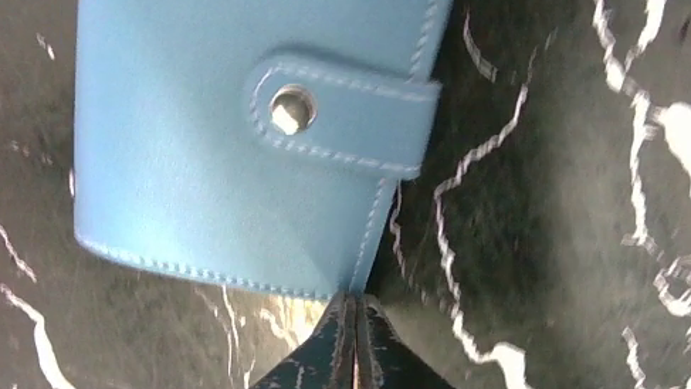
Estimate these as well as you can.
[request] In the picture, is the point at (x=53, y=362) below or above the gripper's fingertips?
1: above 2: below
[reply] 2
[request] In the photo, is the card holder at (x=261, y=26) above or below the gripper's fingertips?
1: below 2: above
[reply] 2
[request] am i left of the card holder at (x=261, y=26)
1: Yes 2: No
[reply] 2
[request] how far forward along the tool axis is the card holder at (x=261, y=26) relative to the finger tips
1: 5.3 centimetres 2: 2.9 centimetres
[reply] 2
